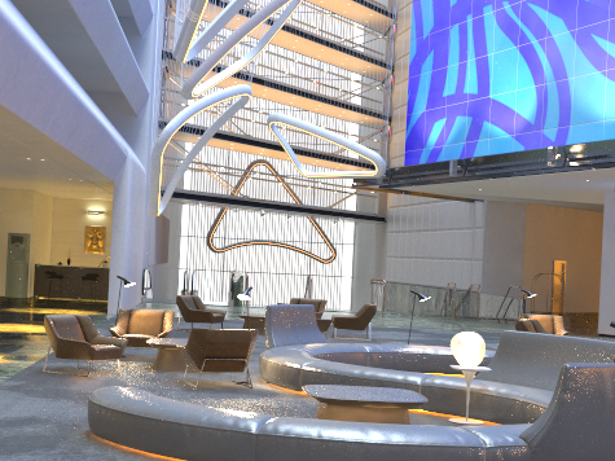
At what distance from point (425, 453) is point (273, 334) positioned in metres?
8.07

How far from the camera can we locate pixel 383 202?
58.8m

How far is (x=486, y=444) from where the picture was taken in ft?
29.1

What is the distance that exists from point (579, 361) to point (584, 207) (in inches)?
1393

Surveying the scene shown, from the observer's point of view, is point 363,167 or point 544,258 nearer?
point 544,258

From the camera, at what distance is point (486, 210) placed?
4479 cm

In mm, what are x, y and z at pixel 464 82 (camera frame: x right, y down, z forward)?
(4862, -4622, 36418)

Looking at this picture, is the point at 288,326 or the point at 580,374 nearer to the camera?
the point at 580,374

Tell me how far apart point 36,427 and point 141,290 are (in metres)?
26.8

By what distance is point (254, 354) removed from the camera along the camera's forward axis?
64.8 feet

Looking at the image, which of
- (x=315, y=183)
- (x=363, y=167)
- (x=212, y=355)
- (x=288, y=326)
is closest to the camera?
(x=212, y=355)

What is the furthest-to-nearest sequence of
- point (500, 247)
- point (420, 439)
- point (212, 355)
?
1. point (500, 247)
2. point (212, 355)
3. point (420, 439)

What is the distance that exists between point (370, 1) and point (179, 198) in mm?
18353

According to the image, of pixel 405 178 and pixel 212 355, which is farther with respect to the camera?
pixel 405 178

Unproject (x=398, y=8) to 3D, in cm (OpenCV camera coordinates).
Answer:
(455, -1124, 5889)

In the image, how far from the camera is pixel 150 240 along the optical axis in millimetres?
40152

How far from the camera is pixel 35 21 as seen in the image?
25.5 metres

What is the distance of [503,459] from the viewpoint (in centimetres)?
889

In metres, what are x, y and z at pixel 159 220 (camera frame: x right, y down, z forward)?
(-5.91, -0.39, 45.62)

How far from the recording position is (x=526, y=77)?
33.1 meters

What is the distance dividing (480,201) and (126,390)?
117ft

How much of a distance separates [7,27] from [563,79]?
2130 cm

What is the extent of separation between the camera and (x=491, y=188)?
36.8m
